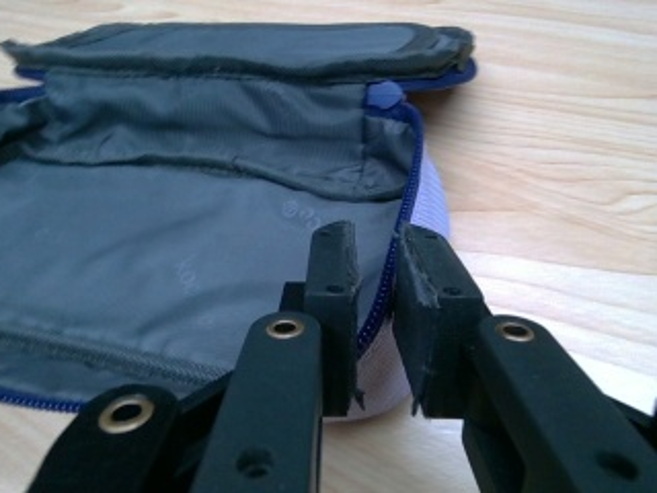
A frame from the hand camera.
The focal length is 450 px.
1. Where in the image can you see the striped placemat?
Not found.
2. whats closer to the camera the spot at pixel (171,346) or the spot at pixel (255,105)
The spot at pixel (171,346).
